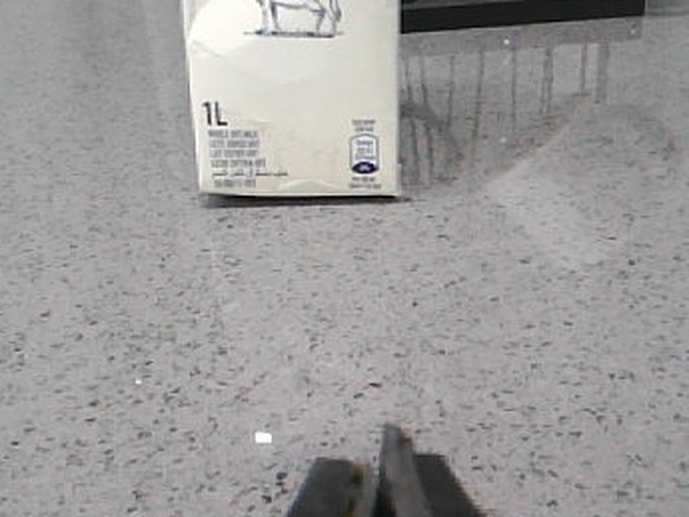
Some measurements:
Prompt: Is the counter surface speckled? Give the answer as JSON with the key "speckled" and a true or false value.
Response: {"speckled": true}

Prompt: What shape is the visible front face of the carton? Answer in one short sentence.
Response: The visible front face of the carton is roughly rectangular.

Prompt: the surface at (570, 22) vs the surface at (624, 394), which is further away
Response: surface at (570, 22)

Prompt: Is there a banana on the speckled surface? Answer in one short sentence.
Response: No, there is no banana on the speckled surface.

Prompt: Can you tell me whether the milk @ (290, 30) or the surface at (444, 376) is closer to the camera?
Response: surface at (444, 376)

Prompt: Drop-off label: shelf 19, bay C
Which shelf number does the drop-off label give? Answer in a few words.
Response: Shelf 19

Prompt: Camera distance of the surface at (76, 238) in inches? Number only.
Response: 13.6

